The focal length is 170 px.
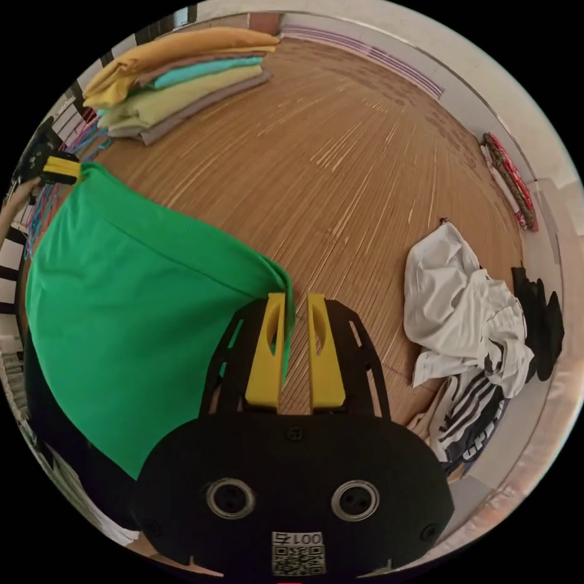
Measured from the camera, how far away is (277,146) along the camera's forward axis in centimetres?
20.0

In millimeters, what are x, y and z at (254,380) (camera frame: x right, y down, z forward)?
(-15, 36, 65)

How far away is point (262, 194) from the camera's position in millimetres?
188

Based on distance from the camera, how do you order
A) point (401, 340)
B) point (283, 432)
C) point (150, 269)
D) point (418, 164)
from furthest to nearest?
point (418, 164) > point (401, 340) > point (150, 269) > point (283, 432)

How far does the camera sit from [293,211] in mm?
191

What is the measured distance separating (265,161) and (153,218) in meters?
0.158

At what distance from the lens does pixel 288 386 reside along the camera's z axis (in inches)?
6.61

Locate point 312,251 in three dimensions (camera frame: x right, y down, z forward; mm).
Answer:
(22, -45, 189)

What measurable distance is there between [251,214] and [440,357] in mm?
319

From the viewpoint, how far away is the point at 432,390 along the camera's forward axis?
19.8 centimetres

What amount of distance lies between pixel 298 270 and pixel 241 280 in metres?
0.060

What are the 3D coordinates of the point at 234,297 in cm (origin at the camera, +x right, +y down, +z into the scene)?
(-5.6, 0.5, 16.5)

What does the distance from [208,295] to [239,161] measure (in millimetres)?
178

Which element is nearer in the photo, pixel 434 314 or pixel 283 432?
pixel 283 432

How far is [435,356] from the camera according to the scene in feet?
0.619

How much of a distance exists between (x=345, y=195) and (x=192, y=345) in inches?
9.97

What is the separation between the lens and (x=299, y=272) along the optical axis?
18.4cm

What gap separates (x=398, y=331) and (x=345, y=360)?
0.550 ft

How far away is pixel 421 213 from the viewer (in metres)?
0.227

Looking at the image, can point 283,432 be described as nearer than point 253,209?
Yes

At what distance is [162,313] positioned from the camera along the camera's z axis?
149mm

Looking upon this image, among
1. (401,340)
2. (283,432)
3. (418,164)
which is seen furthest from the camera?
(418,164)

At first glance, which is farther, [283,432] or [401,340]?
[401,340]
